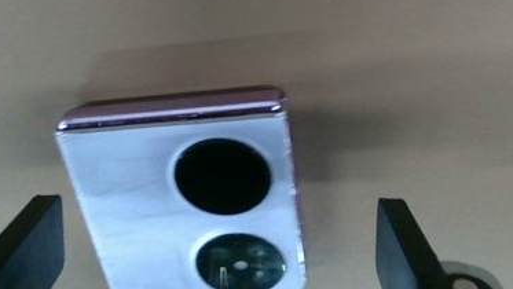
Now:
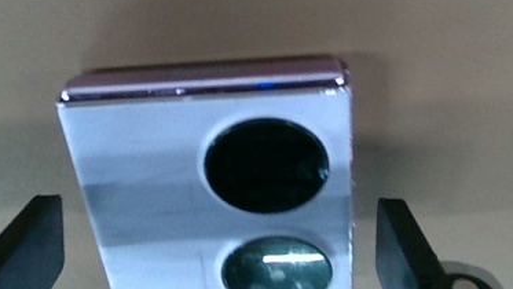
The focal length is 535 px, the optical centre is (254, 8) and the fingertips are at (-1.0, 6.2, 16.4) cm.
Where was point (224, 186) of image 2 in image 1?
[192, 194]
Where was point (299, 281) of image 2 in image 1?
[258, 270]
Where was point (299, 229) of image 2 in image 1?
[253, 227]
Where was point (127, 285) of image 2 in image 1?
[120, 277]
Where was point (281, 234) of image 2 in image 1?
[239, 232]
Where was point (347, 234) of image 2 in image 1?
[294, 231]
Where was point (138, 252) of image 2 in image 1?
[126, 249]
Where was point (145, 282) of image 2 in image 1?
[134, 274]
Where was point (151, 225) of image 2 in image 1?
[136, 226]
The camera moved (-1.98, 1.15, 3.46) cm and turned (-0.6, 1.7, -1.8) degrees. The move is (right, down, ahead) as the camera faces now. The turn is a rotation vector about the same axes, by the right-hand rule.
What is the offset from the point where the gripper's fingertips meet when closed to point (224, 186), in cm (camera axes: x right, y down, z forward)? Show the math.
Same point in image 1: (192, 194)
Lens distortion: small
Corrected for the turn = (192, 194) rotated by (0.6, -1.7, 1.8) degrees = (170, 186)
Shift in x = 170 − 224 = -54 px
Pixels from centre = 170 − 254 = -84 px
Depth = (focal length × move right − pixels from centre × move ahead) ÷ shift = (535 × (-1.98) − (-84) × 3.46) ÷ (-54) = (-1059.3 − (-290.64)) ÷ (-54) = -768.66 ÷ (-54) = 14.2 cm
Right of the camera = (x − centre x) × depth ÷ focal length = (224 − 254) × 14.2 ÷ 535 = -0.8 cm
Down from the camera = (y − centre y) × depth ÷ focal length = (186 − 8) × 14.2 ÷ 535 = 4.7 cm
Offset = (right, down, depth) − fingertips = (-0.8, 4.7, 14.2) − (-1.0, 6.2, 16.4) = (0.2, -1.5, -2.2) cm
Is that point where the fingertips would close? maybe
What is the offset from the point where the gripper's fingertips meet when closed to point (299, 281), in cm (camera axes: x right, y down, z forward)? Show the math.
Same point in image 1: (258, 270)
Lens distortion: small
Corrected for the turn = (258, 270) rotated by (0.6, -1.7, 1.8) degrees = (234, 263)
Shift in x = 234 − 299 = -65 px
Pixels from centre = 234 − 254 = -20 px
Depth = (focal length × move right − pixels from centre × move ahead) ÷ shift = (535 × (-1.98) − (-20) × 3.46) ÷ (-65) = (-1059.3 − (-69.2)) ÷ (-65) = -990.1 ÷ (-65) = 15.2 cm
Right of the camera = (x − centre x) × depth ÷ focal length = (299 − 254) × 15.2 ÷ 535 = 1.3 cm
Down from the camera = (y − centre y) × depth ÷ focal length = (281 − 8) × 15.2 ÷ 535 = 7.8 cm
Offset = (right, down, depth) − fingertips = (1.3, 7.8, 15.2) − (-1.0, 6.2, 16.4) = (2.3, 1.6, -1.2) cm
Is that point where the fingertips would close? maybe
